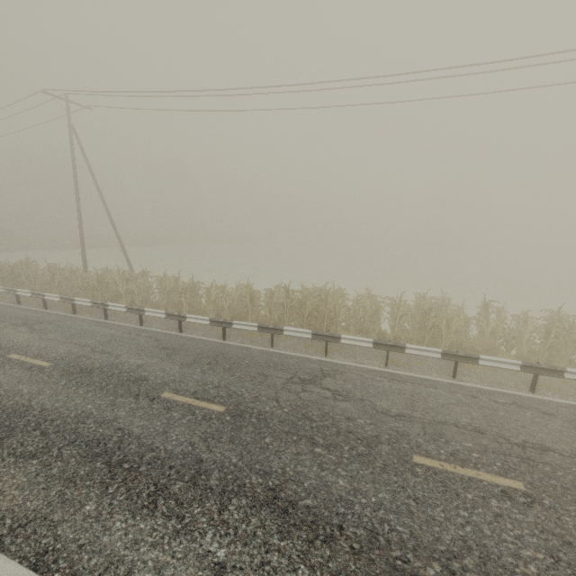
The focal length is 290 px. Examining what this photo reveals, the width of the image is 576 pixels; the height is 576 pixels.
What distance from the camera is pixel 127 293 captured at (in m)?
14.2

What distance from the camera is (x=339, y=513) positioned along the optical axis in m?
4.44

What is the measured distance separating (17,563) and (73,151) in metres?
23.1

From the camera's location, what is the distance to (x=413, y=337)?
11.6 metres

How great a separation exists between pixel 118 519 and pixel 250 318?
8370 mm

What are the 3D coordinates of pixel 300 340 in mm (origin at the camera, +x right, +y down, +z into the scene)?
(484, 2097, 11469)

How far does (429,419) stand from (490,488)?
175 centimetres

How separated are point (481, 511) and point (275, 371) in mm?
5418

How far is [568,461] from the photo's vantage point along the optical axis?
5.54 metres

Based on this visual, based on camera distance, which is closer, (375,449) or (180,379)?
(375,449)

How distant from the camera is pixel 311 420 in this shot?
6.45 m

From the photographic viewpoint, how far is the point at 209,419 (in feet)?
21.0

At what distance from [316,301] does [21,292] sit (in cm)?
1457

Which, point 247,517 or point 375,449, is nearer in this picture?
point 247,517

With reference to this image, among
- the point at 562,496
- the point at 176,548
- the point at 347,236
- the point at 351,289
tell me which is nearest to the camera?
the point at 176,548

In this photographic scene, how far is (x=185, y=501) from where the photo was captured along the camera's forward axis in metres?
4.59

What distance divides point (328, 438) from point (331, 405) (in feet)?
3.78

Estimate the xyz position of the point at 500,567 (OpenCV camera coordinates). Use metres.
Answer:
(2.81, 3.68, 3.80)

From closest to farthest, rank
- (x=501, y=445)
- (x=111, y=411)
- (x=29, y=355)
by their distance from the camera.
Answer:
(x=501, y=445), (x=111, y=411), (x=29, y=355)

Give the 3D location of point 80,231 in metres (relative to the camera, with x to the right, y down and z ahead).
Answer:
(-14.83, -4.02, 20.59)

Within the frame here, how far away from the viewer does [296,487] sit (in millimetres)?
4848

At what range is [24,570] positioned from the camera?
12.2 feet

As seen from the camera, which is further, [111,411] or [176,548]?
[111,411]
